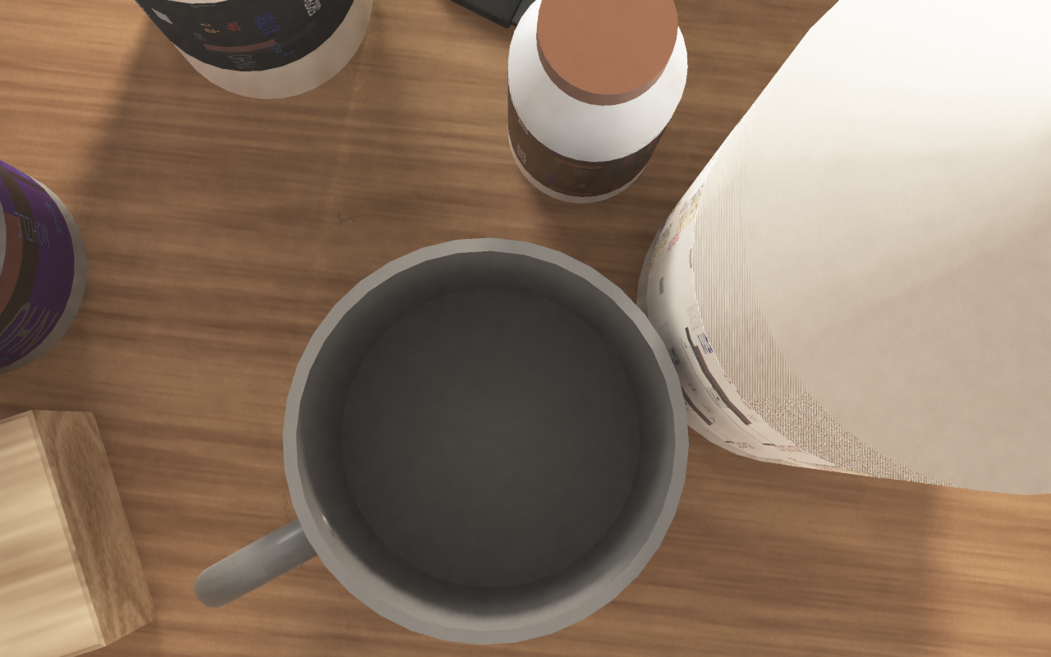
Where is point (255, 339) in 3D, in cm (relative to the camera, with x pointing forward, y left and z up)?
(50.6, 7.7, -0.3)

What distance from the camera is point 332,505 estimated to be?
43.9cm

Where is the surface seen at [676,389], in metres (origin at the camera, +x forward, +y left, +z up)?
(0.395, -0.034, -0.014)

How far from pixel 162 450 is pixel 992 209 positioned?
324 millimetres

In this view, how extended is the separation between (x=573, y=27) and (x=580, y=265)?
0.177ft

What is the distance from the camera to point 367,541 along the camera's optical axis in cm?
46.7

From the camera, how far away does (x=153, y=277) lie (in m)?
0.506

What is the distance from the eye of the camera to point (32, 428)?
0.437m

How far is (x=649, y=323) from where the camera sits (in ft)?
1.300

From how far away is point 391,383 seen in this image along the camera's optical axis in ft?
1.645

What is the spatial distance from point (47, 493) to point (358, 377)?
10.0 cm

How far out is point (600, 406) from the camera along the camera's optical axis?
0.501 meters

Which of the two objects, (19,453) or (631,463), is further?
(631,463)

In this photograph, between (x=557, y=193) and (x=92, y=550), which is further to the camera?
(x=557, y=193)

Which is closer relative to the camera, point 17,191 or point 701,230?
point 701,230

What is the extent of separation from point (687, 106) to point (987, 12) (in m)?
0.266

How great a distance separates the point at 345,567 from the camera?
39.4cm
